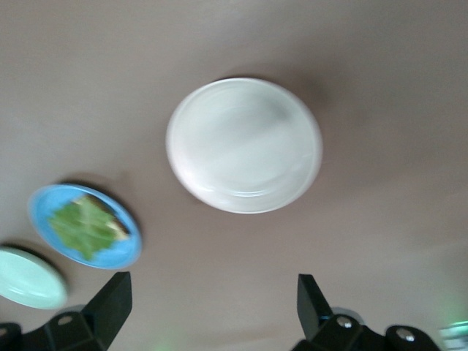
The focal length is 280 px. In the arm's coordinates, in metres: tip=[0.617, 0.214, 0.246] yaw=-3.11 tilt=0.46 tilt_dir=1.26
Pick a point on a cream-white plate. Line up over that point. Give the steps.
Cream-white plate: at (244, 139)
Spot straight below the gripper: (255, 126)
Offset right in the picture ≈ -0.015 m
Offset up in the picture ≈ -0.021 m
Picture right, in the arm's axes = (cos(yaw), sin(yaw)) = (cos(-3.11), sin(-3.11)) = (-1.000, -0.032)
Picture up, in the arm's axes = (-sin(yaw), cos(yaw)) = (0.032, -1.000)
Move = offset right · picture right + offset up · picture up = -0.015 · (-1.000, -0.032) + (-0.021) · (0.032, -1.000) = (0.014, 0.021) m
Goal = tip + move = (0.617, 0.214) + (0.014, 0.021) = (0.631, 0.235) m
Length of the move = √(0.014² + 0.021²) = 0.025 m
Lined up before the move (within 0.02 m)? 0.025 ≥ 0.02, so no
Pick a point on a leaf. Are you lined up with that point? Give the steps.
Leaf: at (80, 223)
Spot straight below the gripper: (255, 126)
Offset right in the picture ≈ -0.295 m
Offset up in the picture ≈ -0.183 m
Picture right, in the arm's axes = (cos(yaw), sin(yaw)) = (cos(-3.11), sin(-3.11)) = (-1.000, -0.032)
Picture up, in the arm's axes = (-sin(yaw), cos(yaw)) = (0.032, -1.000)
Move = offset right · picture right + offset up · picture up = -0.295 · (-1.000, -0.032) + (-0.183) · (0.032, -1.000) = (0.289, 0.192) m
Goal = tip + move = (0.617, 0.214) + (0.289, 0.192) = (0.906, 0.406) m
Length of the move = √(0.289² + 0.192²) = 0.347 m
Lined up (within 0.02 m)? 0.347 ≥ 0.02, so no
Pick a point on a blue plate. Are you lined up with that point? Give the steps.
Blue plate: at (51, 197)
Spot straight below the gripper: (255, 126)
Offset right in the picture ≈ -0.344 m
Offset up in the picture ≈ -0.140 m
Picture right, in the arm's axes = (cos(yaw), sin(yaw)) = (cos(-3.11), sin(-3.11)) = (-1.000, -0.032)
Picture up, in the arm's axes = (-sin(yaw), cos(yaw)) = (0.032, -1.000)
Move = offset right · picture right + offset up · picture up = -0.344 · (-1.000, -0.032) + (-0.140) · (0.032, -1.000) = (0.340, 0.151) m
Goal = tip + move = (0.617, 0.214) + (0.340, 0.151) = (0.957, 0.365) m
Length of the move = √(0.340² + 0.151²) = 0.372 m
Lined up (within 0.02 m)? 0.372 ≥ 0.02, so no
